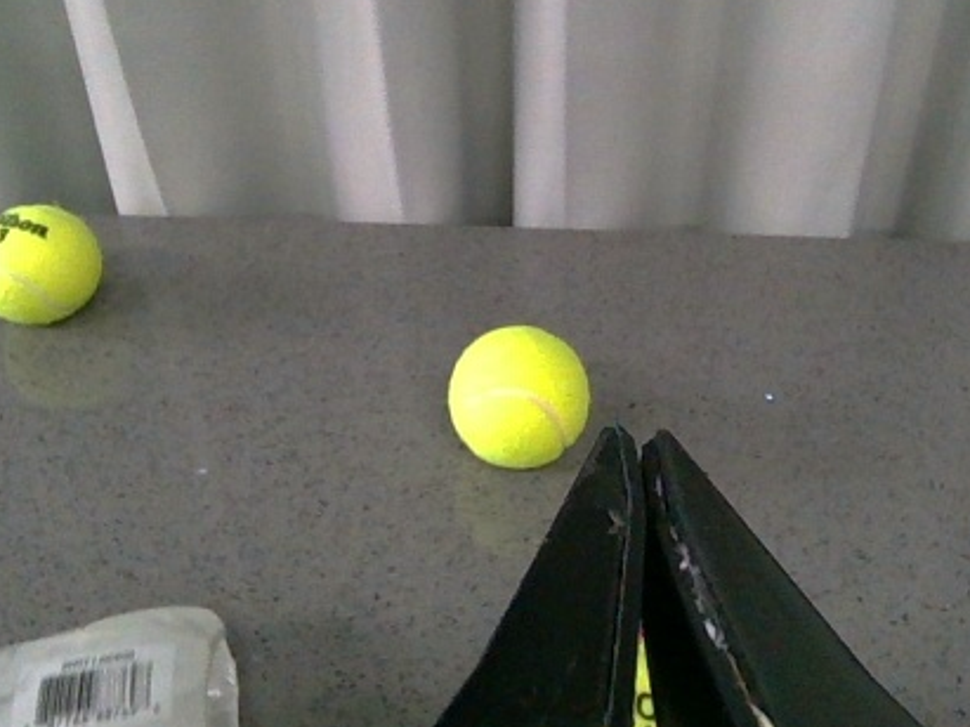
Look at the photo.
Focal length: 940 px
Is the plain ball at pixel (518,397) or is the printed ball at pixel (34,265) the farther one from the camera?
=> the printed ball
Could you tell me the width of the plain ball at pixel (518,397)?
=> 6.8 cm
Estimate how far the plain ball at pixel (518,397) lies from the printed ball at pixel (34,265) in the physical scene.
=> 29.6 cm
